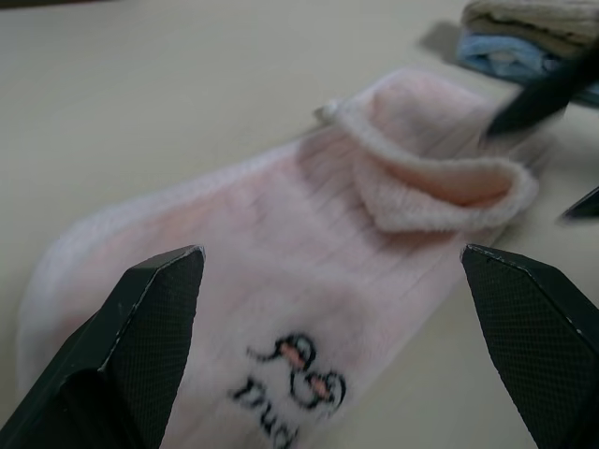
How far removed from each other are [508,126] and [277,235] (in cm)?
12.9

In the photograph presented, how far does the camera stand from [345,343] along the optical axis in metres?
0.14

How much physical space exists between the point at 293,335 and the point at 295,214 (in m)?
0.07

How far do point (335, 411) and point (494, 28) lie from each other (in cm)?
37.7

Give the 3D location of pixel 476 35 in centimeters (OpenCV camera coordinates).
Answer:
(17.3, -18.7, 35.7)

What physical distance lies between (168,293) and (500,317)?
7.4 centimetres

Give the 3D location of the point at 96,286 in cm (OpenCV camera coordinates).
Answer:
(-7.8, 2.4, 14.1)

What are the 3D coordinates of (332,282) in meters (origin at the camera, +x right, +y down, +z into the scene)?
(0.014, 0.025, 0.163)

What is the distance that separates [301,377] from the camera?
0.13 m

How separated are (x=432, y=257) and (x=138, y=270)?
142 mm

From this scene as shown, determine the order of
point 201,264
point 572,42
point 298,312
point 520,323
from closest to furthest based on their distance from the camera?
point 520,323, point 201,264, point 298,312, point 572,42

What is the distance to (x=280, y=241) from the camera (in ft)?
0.57

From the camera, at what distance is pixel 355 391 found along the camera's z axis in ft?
0.43

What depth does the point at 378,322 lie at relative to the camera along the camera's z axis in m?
0.15

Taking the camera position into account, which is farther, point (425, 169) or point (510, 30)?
point (510, 30)

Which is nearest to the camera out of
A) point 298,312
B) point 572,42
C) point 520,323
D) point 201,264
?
point 520,323

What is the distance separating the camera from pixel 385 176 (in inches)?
8.00

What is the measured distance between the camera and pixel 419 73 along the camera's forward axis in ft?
1.00

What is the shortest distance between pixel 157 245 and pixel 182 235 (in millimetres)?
12

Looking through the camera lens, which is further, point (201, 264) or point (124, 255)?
point (124, 255)

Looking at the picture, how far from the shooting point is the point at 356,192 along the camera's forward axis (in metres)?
0.21

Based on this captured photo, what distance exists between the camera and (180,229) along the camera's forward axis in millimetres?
167
